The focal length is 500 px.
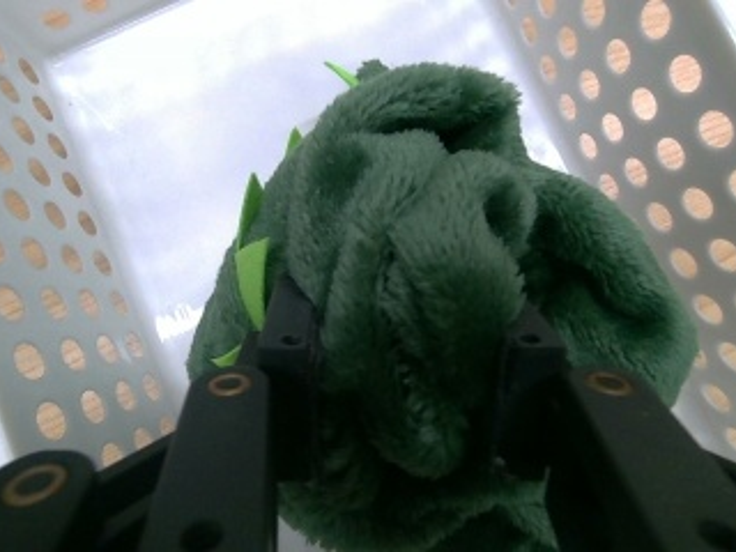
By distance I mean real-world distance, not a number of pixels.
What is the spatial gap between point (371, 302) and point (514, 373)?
0.024 meters

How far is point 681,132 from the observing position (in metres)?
0.123

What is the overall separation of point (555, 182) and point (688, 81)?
2.01 inches

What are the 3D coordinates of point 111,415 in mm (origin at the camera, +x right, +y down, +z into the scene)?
(-68, 37, 128)

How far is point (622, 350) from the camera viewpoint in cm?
9.9

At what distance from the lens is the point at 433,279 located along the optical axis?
74 millimetres

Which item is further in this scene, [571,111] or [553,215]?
[571,111]

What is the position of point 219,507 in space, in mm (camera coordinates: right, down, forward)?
(-15, 23, 49)

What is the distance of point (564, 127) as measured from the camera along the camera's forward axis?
16.7 cm

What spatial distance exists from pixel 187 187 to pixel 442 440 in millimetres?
131

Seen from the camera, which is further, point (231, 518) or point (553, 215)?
point (553, 215)

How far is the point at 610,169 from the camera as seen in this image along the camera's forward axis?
0.507 ft

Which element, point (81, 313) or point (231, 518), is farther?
point (81, 313)

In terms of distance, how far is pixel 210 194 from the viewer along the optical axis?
171 millimetres

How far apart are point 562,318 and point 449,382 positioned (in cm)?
3.0

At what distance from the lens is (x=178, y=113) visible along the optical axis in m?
0.173

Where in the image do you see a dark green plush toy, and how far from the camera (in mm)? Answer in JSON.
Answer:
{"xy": [424, 265], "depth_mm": 74}

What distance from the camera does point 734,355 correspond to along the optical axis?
14.0 cm
